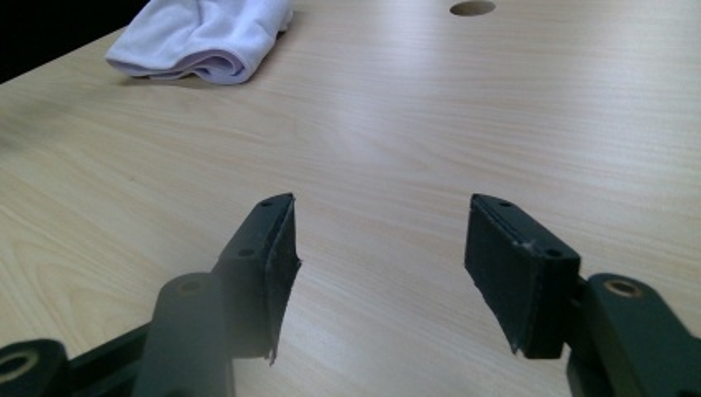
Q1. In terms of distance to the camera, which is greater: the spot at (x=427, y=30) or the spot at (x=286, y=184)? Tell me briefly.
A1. The spot at (x=427, y=30), I'd say.

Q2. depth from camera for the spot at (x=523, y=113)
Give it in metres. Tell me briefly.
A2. 0.25 m, roughly.

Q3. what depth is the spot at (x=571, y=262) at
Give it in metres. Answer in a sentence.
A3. The camera is 0.07 m from the spot at (x=571, y=262).

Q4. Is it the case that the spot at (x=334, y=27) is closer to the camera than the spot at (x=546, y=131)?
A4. no

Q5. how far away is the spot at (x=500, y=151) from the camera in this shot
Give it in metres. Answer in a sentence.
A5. I'd say 0.23 m.

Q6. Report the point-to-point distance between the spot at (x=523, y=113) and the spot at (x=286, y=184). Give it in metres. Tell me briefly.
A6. Best guess: 0.17 m.

